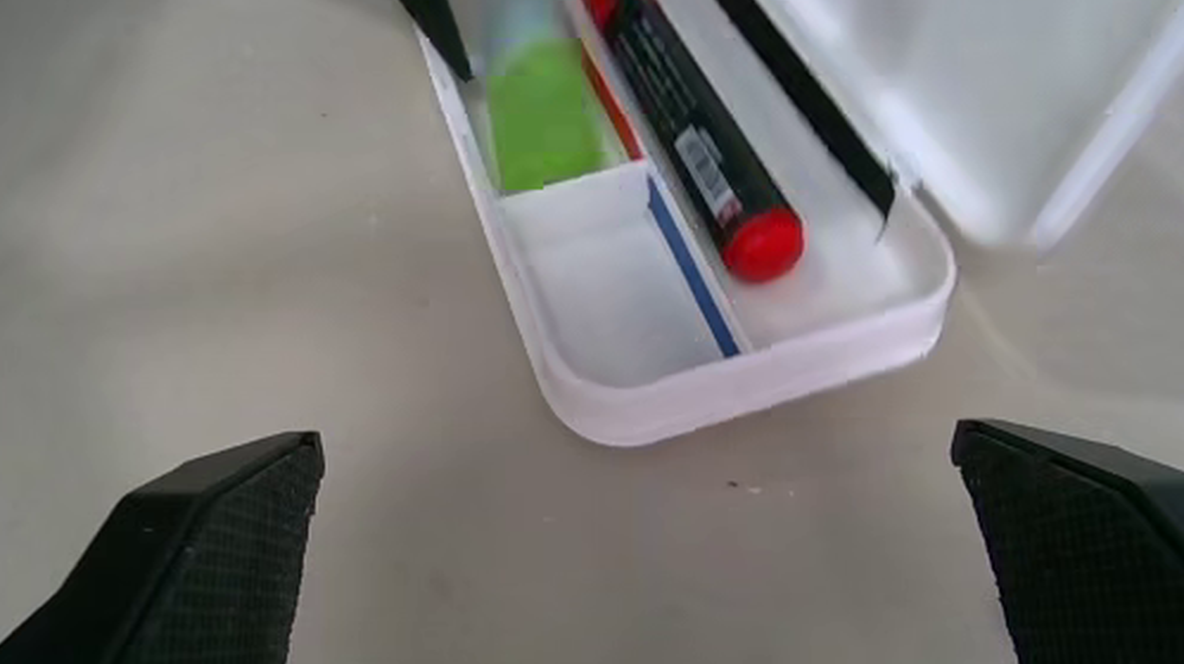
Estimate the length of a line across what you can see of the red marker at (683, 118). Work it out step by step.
Actual size: about 1.7 cm
Opposite edges: (656, 134), (718, 99)
Size in the image = sqrt((718 - 656)^2 + (134 - 99)^2) = 71 px
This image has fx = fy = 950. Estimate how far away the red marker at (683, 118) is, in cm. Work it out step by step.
Distance = focal length * actual size / size in the image = 950 * 1.7 / 71 = 22.7 cm
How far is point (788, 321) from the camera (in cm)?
21.3
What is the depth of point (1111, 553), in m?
0.07
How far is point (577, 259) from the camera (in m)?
0.23
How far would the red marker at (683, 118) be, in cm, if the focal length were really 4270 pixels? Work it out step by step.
Distance = focal length * actual size / size in the image = 4270 * 1.7 / 71 = 102.2 cm
